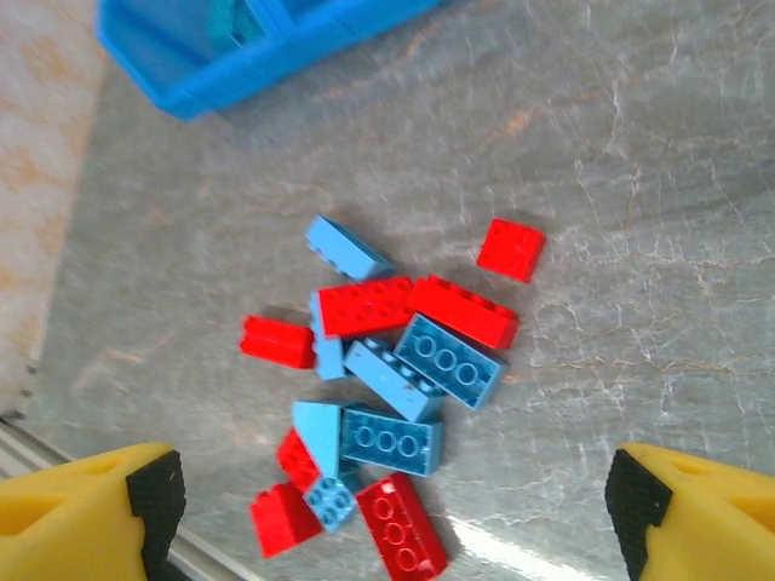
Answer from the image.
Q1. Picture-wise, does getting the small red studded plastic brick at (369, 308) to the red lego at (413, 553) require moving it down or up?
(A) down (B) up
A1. A

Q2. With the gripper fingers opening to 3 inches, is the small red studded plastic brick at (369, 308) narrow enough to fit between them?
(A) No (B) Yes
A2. B

